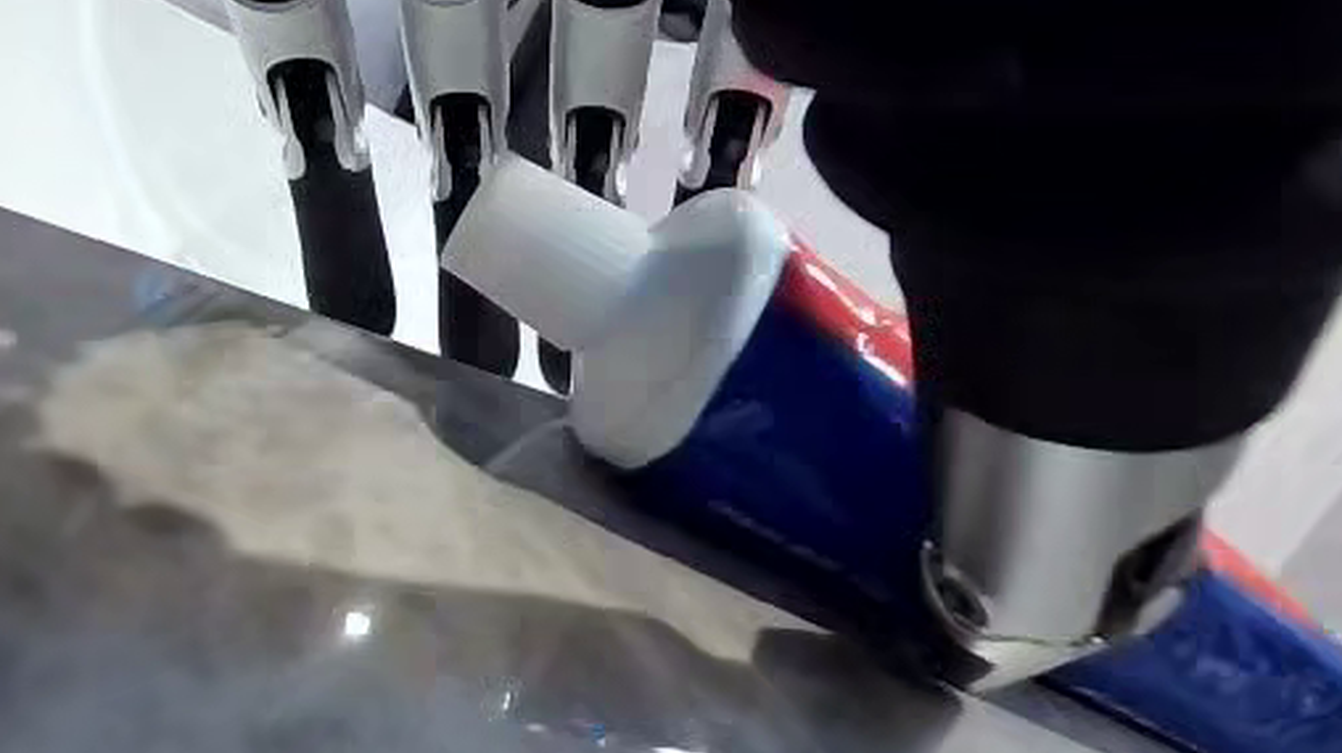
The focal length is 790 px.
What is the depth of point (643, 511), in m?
0.099
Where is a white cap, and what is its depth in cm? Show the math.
Location: (548, 252)
Edges: (512, 314), (579, 188)
Size in pixels = sqrt((579 - 512)**2 + (314 - 188)**2) = 143 px
Actual size ~ 1.9 cm
Distance from the camera = focal length * actual size / size in pixels = 790 * 1.9 / 143 = 10.5 cm
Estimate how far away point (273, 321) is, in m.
0.091
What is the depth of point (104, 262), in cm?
8.4
